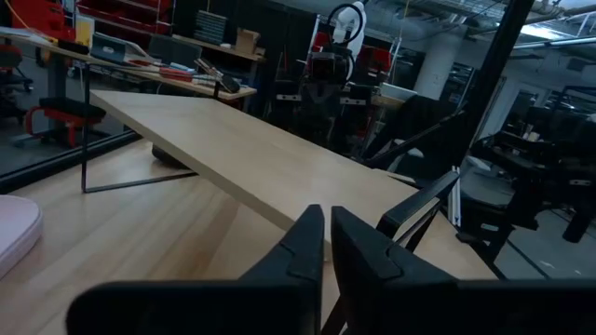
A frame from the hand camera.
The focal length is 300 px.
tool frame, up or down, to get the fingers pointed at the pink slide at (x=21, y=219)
down
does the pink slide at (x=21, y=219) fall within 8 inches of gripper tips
nope
